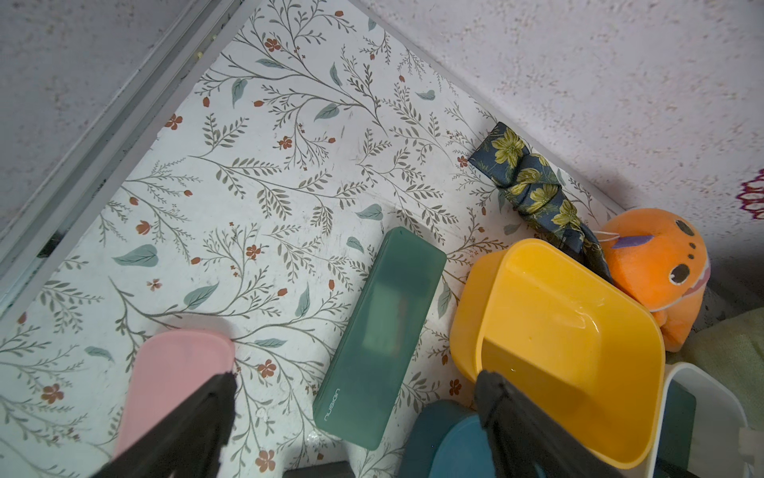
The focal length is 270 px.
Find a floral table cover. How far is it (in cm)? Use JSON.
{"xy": [316, 143], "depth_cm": 29.5}
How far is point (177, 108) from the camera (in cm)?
26.2
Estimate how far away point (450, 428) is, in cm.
23.0
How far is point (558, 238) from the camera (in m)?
0.33
